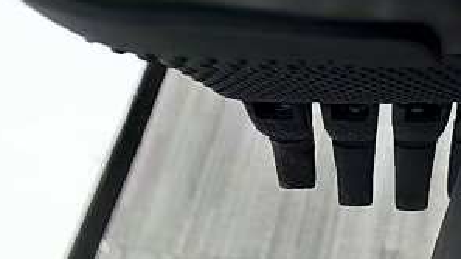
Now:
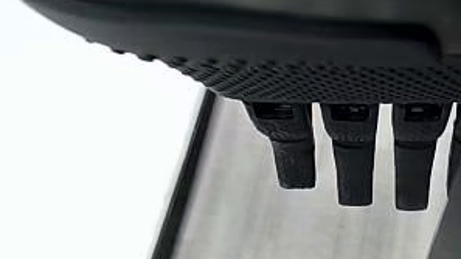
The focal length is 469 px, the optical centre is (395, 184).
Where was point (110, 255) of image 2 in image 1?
[37, 214]
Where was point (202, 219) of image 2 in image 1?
[141, 185]
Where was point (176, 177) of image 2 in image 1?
[115, 140]
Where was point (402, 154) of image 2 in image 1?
on the gripper
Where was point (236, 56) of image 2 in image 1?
on the gripper
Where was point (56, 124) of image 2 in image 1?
out of view
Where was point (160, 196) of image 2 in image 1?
[97, 157]
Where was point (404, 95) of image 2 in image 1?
on the gripper
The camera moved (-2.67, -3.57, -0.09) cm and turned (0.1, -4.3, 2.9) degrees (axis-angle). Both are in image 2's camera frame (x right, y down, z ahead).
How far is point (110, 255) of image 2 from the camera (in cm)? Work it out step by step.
Same point in image 1: (37, 214)
Lens distortion: small
Corrected for the turn = (37, 214) rotated by (-0.1, 4.3, -2.9) degrees = (92, 230)
Parallax in y = 230 - 255 = -25 px
Pixels from centre = 230 - 184 = 46 px
Depth = (focal length * move down - pixels from centre * move ahead) / parallax = (469 * (-3.57) - 46 * (-0.09)) / (-25) = (-1674.33 - (-4.14)) / (-25) = -1670.19 / (-25) = 66.8 cm
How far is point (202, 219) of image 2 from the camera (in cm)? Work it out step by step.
Same point in image 1: (141, 185)
Lens distortion: small
Corrected for the turn = (141, 185) rotated by (-0.1, 4.3, -2.9) degrees = (185, 197)
Parallax in y = 197 - 219 = -22 px
Pixels from centre = 197 - 184 = 13 px
Depth = (focal length * move down - pixels from centre * move ahead) / parallax = (469 * (-3.57) - 13 * (-0.09)) / (-22) = (-1674.33 - (-1.17)) / (-22) = -1673.16 / (-22) = 76.1 cm
